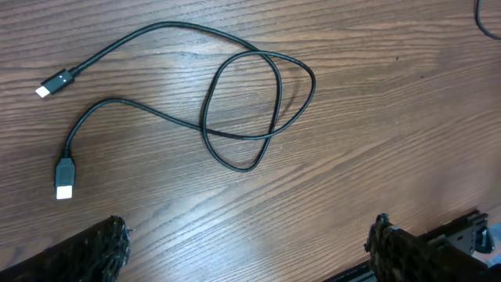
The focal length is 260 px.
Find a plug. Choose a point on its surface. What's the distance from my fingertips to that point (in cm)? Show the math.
Where the fingertips would meet: at (248, 231), depth ≈ 9.5 cm
Plug: at (65, 168), depth ≈ 23.5 cm
Ahead = object depth - fingertip depth = 23.5 - 9.5 = 14.0 cm
Right of the fingertips ≈ -17.3 cm
Down from the fingertips ≈ -0.9 cm
Straight-line distance = √(ahead² + right² + down²) = √(14.0² + (-17.3)² + (-0.9)²) = 22.3 cm
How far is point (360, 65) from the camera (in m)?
0.337
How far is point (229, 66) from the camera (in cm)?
27.9
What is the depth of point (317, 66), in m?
0.316
